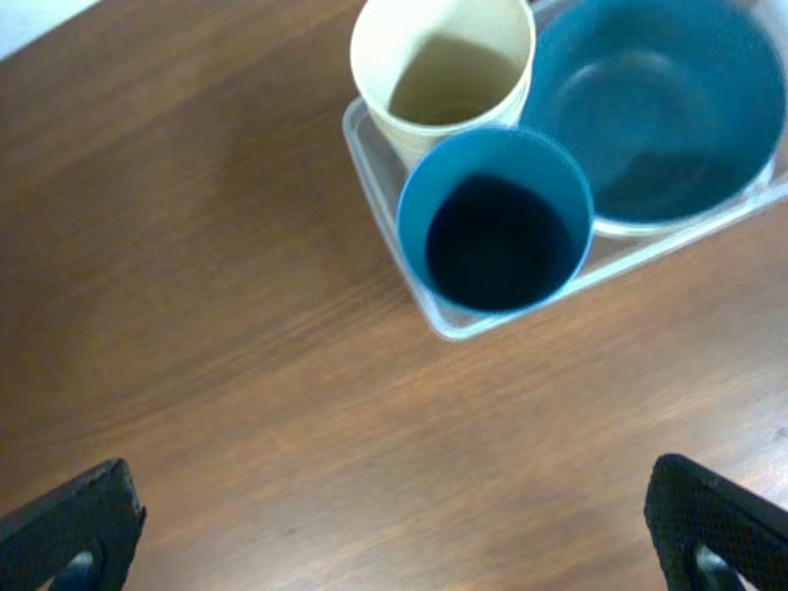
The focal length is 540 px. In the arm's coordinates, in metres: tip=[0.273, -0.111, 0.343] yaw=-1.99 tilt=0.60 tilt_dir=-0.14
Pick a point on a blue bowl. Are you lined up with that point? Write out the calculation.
Blue bowl: pixel (657, 97)
Where the gripper would land if lowered vertically: (475, 386)
Offset right in the picture: about 0.142 m
Offset up in the picture: about 0.224 m
Picture right, in the arm's axes = (cos(yaw), sin(yaw)) = (cos(-1.99), sin(-1.99)) = (-0.407, -0.913)
Picture up, in the arm's axes = (-sin(yaw), cos(yaw)) = (0.913, -0.407)
Move = offset right * picture right + offset up * picture up = 0.142 * (-0.407, -0.913) + 0.224 * (0.913, -0.407) = (0.147, -0.221) m
Goal = tip + move = (0.273, -0.111) + (0.147, -0.221) = (0.420, -0.332) m
Length of the move = sqrt(0.147^2 + (-0.221)^2) = 0.265 m
Lined up (within 0.02 m)? 0.265 >= 0.02, so no
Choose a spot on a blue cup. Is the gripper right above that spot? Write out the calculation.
Blue cup: pixel (498, 204)
Where the gripper would land if lowered vertically: (475, 386)
Offset right in the picture: about 0.020 m
Offset up in the picture: about 0.130 m
Picture right, in the arm's axes = (cos(yaw), sin(yaw)) = (cos(-1.99), sin(-1.99)) = (-0.407, -0.913)
Picture up, in the arm's axes = (-sin(yaw), cos(yaw)) = (0.913, -0.407)
Move = offset right * picture right + offset up * picture up = 0.020 * (-0.407, -0.913) + 0.130 * (0.913, -0.407) = (0.111, -0.071) m
Goal = tip + move = (0.273, -0.111) + (0.111, -0.071) = (0.384, -0.182) m
Length of the move = sqrt(0.111^2 + (-0.071)^2) = 0.132 m
Lined up (within 0.02 m)? 0.132 >= 0.02, so no
